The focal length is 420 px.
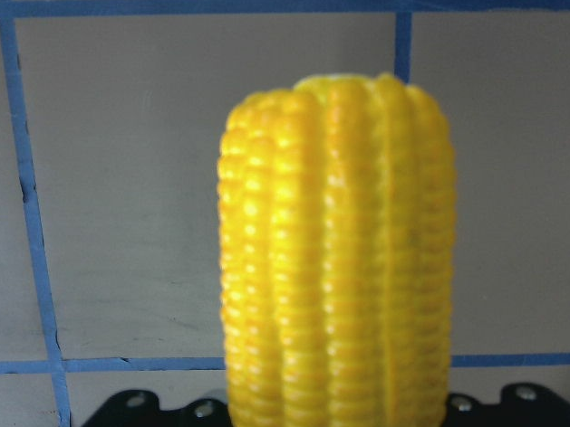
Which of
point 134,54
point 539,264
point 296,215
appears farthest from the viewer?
point 539,264

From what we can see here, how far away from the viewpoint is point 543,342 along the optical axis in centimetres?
29.5

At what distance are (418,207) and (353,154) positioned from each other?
0.060 feet

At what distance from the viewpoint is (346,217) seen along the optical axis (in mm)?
82

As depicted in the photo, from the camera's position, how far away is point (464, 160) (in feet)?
0.88

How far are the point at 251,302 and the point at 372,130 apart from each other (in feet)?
0.14

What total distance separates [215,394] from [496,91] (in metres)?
0.28

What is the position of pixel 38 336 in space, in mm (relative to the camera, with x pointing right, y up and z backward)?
(-174, -87, -297)

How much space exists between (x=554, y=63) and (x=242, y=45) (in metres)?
0.19

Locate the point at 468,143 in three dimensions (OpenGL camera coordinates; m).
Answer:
(0.117, 0.045, -0.265)

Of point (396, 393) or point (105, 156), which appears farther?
point (105, 156)

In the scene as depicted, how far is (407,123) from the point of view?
0.271ft

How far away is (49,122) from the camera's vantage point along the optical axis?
263 mm

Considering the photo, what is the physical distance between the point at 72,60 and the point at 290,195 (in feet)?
0.77

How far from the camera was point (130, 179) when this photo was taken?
27.1 centimetres

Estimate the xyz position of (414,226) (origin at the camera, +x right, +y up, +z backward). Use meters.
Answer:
(0.027, -0.003, -0.086)

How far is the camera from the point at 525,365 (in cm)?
29.9

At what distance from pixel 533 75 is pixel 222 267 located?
25.1 cm

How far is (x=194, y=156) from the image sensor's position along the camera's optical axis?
26.8 cm

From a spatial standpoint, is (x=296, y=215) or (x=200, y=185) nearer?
(x=296, y=215)

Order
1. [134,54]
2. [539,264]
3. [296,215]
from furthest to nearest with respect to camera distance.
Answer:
[539,264], [134,54], [296,215]

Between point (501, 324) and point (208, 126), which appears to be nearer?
point (208, 126)

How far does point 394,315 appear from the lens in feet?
0.28
